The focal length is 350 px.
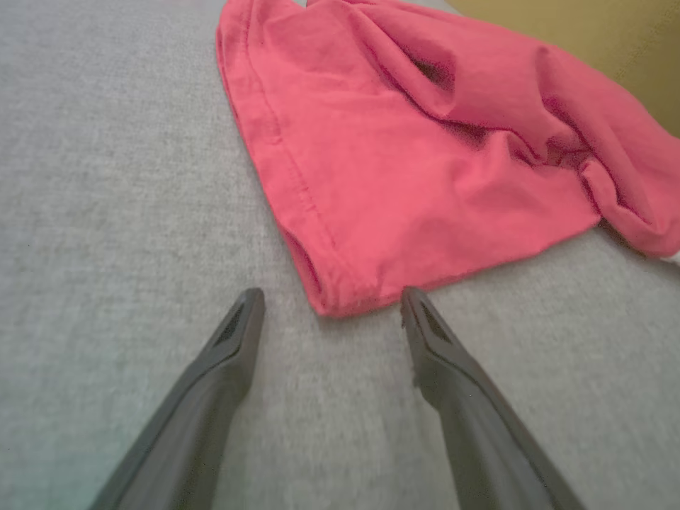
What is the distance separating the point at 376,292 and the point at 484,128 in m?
0.138

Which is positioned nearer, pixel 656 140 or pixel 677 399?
pixel 677 399

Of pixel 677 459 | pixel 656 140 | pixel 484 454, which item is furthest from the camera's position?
pixel 656 140

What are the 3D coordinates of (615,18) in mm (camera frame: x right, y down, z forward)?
(437, -376, 550)

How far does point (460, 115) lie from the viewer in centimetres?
18.6

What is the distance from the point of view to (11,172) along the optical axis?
0.323 feet

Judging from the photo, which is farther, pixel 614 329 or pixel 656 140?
pixel 656 140

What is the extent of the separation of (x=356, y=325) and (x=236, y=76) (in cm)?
13.4

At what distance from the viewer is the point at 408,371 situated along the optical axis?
100mm

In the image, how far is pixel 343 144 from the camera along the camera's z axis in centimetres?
15.2

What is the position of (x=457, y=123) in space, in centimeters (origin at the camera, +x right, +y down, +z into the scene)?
(6.5, -7.3, 19.7)

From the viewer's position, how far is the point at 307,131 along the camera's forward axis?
0.151 meters

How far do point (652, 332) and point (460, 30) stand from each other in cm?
17.9

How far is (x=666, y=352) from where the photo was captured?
0.471ft

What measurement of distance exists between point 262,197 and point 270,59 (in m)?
0.111

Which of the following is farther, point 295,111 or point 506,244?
point 295,111

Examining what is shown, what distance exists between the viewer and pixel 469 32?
19.2 cm

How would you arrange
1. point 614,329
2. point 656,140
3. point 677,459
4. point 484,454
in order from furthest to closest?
point 656,140, point 614,329, point 677,459, point 484,454

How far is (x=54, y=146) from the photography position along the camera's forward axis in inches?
4.30

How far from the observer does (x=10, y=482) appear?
5.9 cm

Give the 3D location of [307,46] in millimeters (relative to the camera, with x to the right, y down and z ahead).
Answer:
(-19, -120, 201)

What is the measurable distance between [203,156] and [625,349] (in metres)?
0.180
